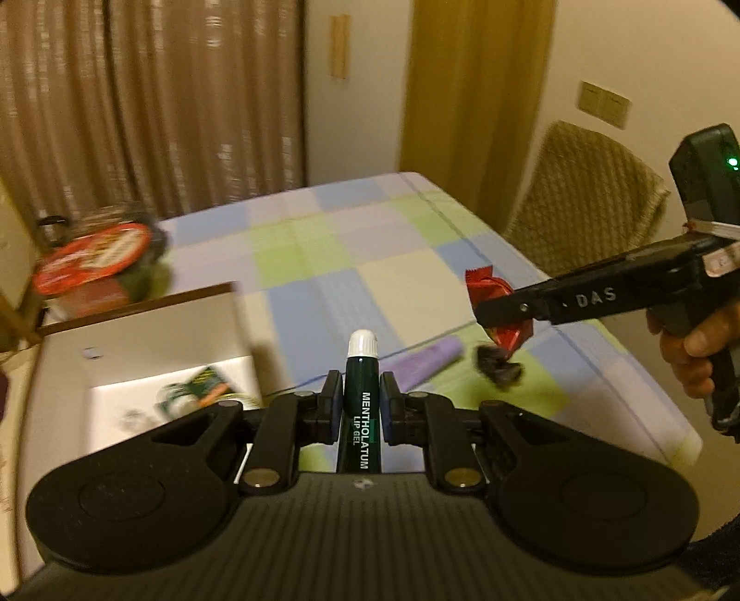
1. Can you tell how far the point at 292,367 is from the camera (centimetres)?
39 cm
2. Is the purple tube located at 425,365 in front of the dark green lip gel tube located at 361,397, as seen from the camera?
no
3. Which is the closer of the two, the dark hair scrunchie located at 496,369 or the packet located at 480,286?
the packet
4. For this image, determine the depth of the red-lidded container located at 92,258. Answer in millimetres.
374 mm
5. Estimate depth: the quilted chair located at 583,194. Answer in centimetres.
79 cm
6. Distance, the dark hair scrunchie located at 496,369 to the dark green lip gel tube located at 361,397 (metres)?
0.29 m
